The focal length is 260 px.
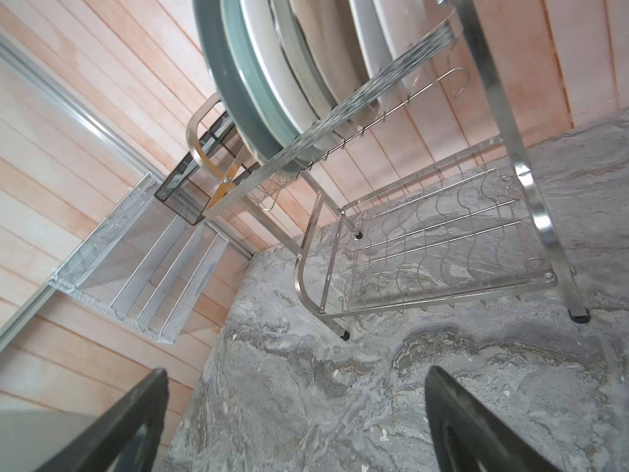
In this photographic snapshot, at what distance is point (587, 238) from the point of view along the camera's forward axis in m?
0.347

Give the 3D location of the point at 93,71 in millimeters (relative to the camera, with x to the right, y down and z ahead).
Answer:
(-576, -398, 645)

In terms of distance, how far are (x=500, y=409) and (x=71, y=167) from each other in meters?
1.027

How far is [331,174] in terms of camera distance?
0.689 m

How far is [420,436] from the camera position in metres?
0.336

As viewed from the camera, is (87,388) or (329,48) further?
(87,388)

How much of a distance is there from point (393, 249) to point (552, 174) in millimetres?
263

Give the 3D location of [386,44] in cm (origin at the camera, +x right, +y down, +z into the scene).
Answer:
(5.1, -12.8, 19.2)

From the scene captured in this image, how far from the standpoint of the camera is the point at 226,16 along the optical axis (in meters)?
0.215

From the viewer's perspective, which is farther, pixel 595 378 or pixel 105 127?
pixel 105 127

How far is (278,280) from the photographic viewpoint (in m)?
0.785

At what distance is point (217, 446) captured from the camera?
54.7cm

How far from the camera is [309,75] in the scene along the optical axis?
0.212 metres

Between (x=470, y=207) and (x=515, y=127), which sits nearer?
(x=515, y=127)

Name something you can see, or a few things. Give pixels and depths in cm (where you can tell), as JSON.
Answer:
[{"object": "dish rack", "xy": [427, 253], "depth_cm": 48.8}, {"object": "white mesh organiser", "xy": [148, 278]}]

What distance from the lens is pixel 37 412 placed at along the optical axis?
1.849 feet

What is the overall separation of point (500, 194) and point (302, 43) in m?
0.415

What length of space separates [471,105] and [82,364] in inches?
40.42
